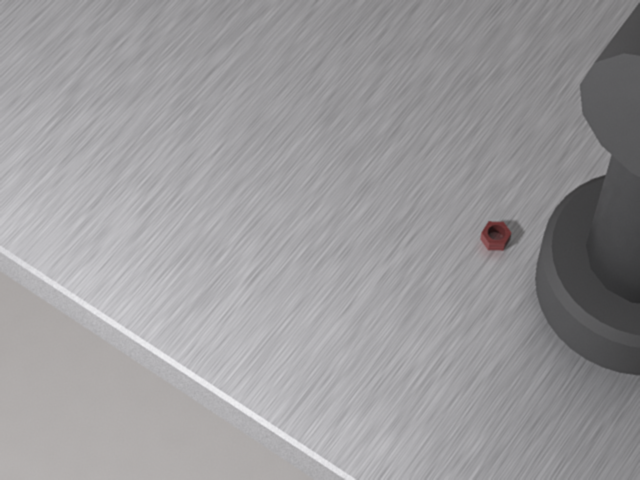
[request] Judging from the image, how far is the nut seen at (498,229) from the point at (476,195) in centimeters? Digits only.
[reply] 2.4
[request] What margin of depth does the nut seen at (498,229) have over the point at (639,6) in centimeters? Digits only.
[reply] 17.9
[request] Camera distance of the point at (558,227) in centimeters? Digits only.
[reply] 71.9
[request] Does the gap between the lens and the point at (476,195) exceed 50 centimetres? Answer yes or no.
[reply] yes
[request] Could you check if the point at (195,8) is closer to the camera than 50 centimetres? Answer yes or no.
[reply] no
[request] What's the camera depth reading for the point at (620,179) in centimeters? Digits only.
[reply] 64.1
[request] How far away from the viewer does the point at (610,254) sit in centimeters? Digits only.
[reply] 68.2
[request] does the point at (553,252) exceed 200 centimetres in distance from the camera
Answer yes or no.
[reply] no
